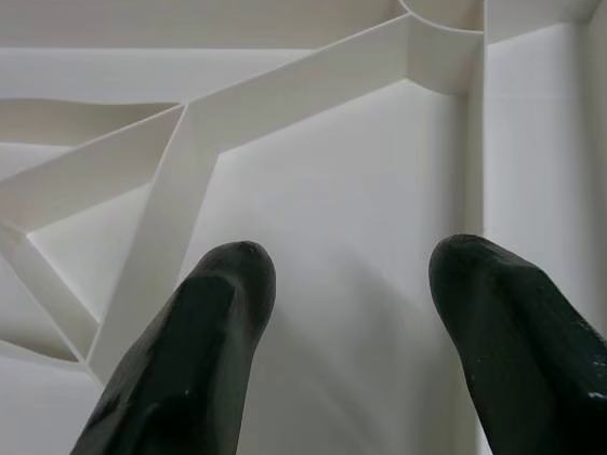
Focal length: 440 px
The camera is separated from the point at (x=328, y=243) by 15.3cm.
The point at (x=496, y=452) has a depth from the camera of 7.1cm.
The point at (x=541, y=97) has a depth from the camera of 16.7cm.
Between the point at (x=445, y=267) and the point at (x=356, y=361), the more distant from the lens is the point at (x=356, y=361).
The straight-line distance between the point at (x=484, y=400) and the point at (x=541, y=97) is 13.7cm.
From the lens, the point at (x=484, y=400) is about 7.5cm away.
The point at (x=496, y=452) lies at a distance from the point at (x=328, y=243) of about 9.1cm.
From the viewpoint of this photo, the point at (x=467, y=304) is 8.1cm away.
